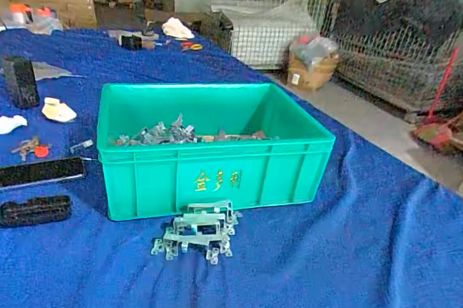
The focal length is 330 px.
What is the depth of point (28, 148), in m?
0.713
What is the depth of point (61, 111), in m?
0.839
